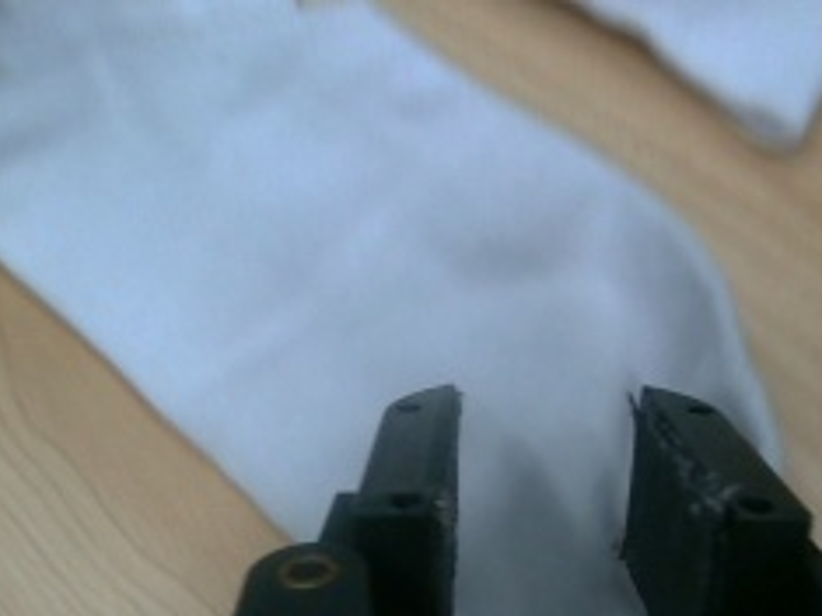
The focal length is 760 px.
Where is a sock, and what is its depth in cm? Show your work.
Pixel: (309, 229)
Opposite edges: (217, 462), (522, 115)
Apparent span = sqrt((522 - 217)^2 + (462 - 115)^2) = 462 px
Actual span: about 8.6 cm
Depth = focal length * actual span / apparent span = 760 * 8.6 / 462 = 14.1 cm
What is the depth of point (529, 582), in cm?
9.7
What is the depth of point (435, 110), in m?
0.15
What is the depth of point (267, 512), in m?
0.12
